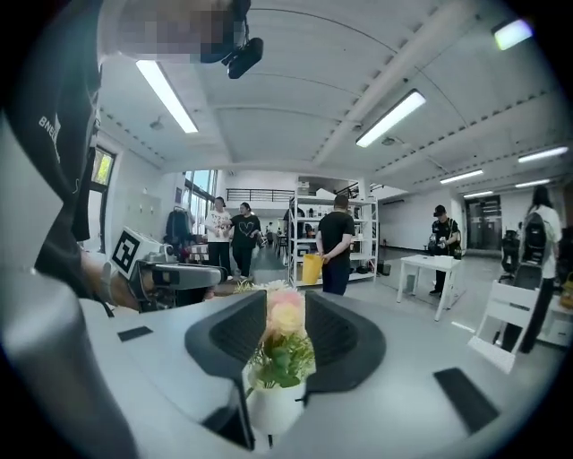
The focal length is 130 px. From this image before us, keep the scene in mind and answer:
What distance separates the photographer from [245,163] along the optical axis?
2771 mm

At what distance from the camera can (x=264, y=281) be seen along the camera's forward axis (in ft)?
9.482

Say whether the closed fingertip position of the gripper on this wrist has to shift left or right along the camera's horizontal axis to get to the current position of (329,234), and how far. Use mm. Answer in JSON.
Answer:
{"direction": "right", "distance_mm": 473}

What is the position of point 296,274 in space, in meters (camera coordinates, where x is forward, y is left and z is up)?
(2.530, -0.178, -0.931)

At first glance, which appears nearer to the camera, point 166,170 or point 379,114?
point 379,114

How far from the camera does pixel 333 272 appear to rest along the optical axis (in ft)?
4.556

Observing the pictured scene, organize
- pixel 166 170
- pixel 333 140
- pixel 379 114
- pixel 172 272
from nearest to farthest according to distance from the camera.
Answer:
1. pixel 172 272
2. pixel 379 114
3. pixel 333 140
4. pixel 166 170

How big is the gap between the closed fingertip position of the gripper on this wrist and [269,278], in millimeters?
3060

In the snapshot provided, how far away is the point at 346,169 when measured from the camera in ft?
10.582

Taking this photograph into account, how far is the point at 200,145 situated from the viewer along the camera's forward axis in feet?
7.252

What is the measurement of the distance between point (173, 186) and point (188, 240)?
1.595 meters

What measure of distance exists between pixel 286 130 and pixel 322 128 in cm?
60.9

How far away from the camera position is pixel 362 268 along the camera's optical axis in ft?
9.391

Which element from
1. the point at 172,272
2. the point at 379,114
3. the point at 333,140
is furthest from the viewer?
the point at 333,140

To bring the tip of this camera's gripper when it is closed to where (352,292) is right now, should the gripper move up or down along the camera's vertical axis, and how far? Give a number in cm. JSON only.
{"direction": "down", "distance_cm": 118.8}

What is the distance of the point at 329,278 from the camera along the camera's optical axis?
4.750 feet

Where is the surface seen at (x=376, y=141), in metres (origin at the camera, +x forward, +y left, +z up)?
(2.048, -1.697, 1.635)

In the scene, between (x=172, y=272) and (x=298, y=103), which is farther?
(x=298, y=103)

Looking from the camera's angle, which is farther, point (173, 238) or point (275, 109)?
point (173, 238)

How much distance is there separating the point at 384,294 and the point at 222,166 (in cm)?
419.0

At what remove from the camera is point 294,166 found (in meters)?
2.973

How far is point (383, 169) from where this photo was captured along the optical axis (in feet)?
9.957

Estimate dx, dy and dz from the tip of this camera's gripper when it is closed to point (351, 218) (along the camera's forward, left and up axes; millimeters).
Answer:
(1277, -699, 145)

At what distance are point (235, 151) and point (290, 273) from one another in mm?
2925

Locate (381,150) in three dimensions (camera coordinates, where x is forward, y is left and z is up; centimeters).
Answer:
(230.1, -200.4, 163.0)

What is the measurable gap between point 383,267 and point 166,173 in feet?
19.850

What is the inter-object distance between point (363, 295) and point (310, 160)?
10.220ft
